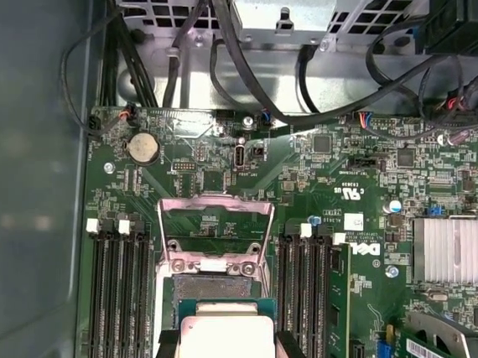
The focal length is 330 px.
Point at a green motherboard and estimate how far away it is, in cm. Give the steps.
Location: (320, 204)
Edges: (81, 242), (413, 248)
Span in the image = √((413 − 81)² + (248 − 242)²) = 332 px
Physical span ≈ 22.4 cm
Distance from the camera = focal length × physical span ÷ span in the image = 330 × 22.4 ÷ 332 = 22.3 cm
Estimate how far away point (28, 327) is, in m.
0.169
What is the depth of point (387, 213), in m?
0.226
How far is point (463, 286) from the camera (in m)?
0.221
